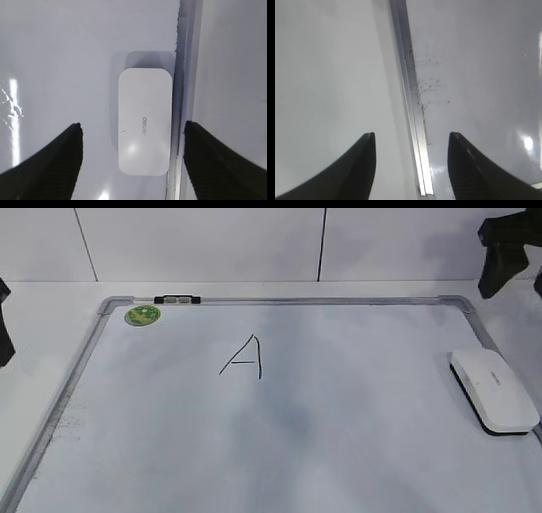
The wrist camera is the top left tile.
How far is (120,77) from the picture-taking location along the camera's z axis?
0.24m

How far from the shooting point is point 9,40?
26.3cm

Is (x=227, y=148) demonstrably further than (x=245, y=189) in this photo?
Yes

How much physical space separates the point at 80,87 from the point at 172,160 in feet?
0.51

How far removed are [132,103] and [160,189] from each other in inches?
5.23

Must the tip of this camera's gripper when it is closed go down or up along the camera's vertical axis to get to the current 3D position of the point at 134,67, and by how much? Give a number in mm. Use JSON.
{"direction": "up", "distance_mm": 57}

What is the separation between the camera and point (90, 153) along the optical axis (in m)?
0.28

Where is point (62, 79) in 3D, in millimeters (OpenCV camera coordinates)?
(-93, -16, 267)

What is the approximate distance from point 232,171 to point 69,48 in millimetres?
236

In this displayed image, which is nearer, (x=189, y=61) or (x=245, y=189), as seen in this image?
(x=245, y=189)

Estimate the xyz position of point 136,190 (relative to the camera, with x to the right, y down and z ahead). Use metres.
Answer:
(0.002, 0.136, 0.286)

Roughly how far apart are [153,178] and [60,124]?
14.6 centimetres

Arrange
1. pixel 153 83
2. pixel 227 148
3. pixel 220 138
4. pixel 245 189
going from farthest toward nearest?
1. pixel 220 138
2. pixel 153 83
3. pixel 227 148
4. pixel 245 189

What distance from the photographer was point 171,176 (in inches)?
10.99

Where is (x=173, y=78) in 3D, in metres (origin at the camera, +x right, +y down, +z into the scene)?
(0.049, -0.018, 0.256)

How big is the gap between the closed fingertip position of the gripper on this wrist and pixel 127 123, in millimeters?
128

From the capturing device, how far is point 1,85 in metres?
0.27

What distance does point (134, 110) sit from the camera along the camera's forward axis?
244mm

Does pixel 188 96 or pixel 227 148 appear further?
pixel 188 96

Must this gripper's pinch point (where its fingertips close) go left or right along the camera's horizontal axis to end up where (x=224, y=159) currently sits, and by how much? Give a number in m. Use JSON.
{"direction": "right", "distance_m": 0.036}

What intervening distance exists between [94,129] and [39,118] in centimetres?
7.6

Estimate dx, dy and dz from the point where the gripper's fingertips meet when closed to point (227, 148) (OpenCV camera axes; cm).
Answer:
(4.2, -0.1, -3.1)

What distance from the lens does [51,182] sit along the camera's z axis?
0.08 metres

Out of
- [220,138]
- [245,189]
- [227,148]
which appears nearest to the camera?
[245,189]

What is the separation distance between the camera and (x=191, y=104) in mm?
264

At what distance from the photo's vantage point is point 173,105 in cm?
26.2

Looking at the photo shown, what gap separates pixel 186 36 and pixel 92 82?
13.1cm
